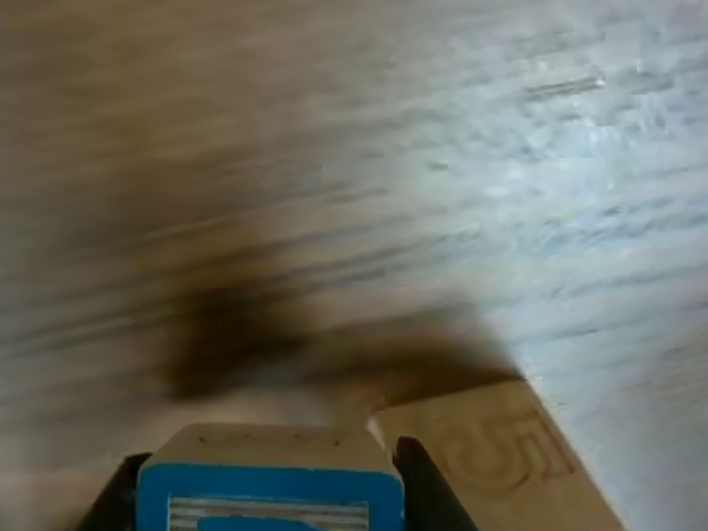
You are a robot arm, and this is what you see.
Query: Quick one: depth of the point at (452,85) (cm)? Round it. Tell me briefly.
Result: Around 8 centimeters.
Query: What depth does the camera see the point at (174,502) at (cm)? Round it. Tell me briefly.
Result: The camera is 7 centimeters from the point at (174,502).
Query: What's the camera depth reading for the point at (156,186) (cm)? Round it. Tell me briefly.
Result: It's roughly 8 centimeters from the lens.
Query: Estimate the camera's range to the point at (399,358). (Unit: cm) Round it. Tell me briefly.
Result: Close to 11 centimeters.
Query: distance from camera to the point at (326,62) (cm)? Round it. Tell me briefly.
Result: Estimated at 7 centimeters.
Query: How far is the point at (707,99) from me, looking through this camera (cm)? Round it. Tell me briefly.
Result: The depth is 10 centimeters.
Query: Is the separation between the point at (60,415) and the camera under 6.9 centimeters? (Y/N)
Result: N
